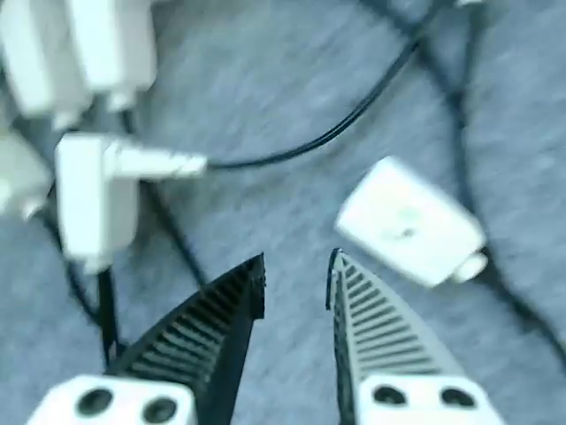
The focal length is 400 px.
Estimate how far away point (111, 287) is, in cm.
19.7
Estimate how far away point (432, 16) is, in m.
0.154
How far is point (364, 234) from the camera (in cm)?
16.2
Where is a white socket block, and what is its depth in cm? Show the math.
Location: (411, 222)
Edges: (356, 187), (477, 273)
Size in the image = √((477 − 356)² + (273 − 187)²) = 148 px
Actual size ≈ 6.0 cm
Distance = focal length × actual size ÷ size in the image = 400 × 6.0 ÷ 148 = 16.2 cm
